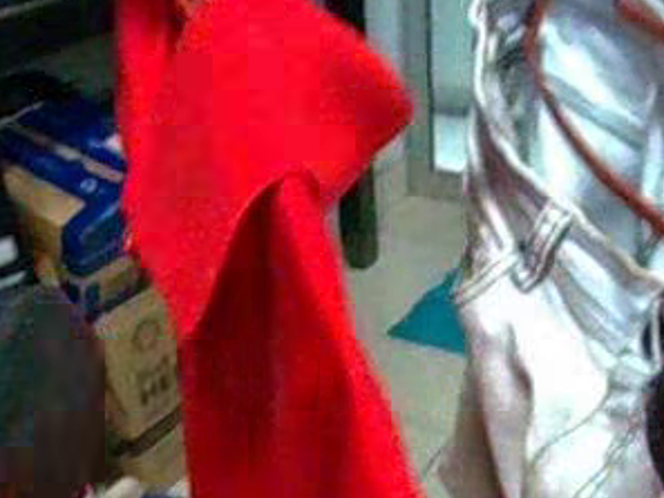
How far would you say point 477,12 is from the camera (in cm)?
40.0

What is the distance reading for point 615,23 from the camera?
1.229 feet

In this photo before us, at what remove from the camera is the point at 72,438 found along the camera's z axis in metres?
0.089

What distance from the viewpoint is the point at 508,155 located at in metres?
0.380

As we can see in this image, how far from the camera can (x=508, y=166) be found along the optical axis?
382 mm

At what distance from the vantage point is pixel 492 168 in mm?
391

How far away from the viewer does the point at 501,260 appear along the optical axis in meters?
0.379

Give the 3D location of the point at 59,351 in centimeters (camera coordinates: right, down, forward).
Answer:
(-2.7, 1.0, 8.9)

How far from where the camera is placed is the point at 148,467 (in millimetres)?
1114

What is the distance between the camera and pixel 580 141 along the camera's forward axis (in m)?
0.362
